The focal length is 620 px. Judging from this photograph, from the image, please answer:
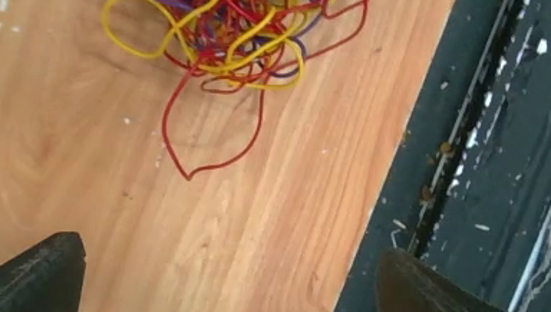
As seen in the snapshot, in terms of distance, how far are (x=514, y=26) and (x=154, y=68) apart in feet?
0.650

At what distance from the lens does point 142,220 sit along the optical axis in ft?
1.014

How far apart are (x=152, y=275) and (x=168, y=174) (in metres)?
0.053

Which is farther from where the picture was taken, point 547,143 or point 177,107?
point 547,143

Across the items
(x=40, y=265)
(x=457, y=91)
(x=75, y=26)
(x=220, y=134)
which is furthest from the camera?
(x=457, y=91)

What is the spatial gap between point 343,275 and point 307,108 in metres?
0.093

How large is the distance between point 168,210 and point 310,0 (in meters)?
0.124

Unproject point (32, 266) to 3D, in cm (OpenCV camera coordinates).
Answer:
(-4.7, 2.2, 11.7)

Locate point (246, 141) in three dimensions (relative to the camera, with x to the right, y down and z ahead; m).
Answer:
(-0.016, -0.007, 0.318)

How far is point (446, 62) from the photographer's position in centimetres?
34.6

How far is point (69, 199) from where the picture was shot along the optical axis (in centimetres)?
29.9

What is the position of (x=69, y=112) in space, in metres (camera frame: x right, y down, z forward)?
(-0.100, -0.021, 0.294)

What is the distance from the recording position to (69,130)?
0.968 ft

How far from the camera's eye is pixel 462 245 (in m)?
0.358

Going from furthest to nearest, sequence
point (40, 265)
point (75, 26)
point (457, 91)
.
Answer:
point (457, 91) → point (75, 26) → point (40, 265)

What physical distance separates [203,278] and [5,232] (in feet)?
0.333

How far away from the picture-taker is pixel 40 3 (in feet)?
0.936

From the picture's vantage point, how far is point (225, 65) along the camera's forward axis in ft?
0.886

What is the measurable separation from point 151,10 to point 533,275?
0.854ft

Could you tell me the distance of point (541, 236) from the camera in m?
0.366

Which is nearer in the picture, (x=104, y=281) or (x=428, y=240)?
(x=104, y=281)

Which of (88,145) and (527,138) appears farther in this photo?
(527,138)

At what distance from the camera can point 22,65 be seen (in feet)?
0.938
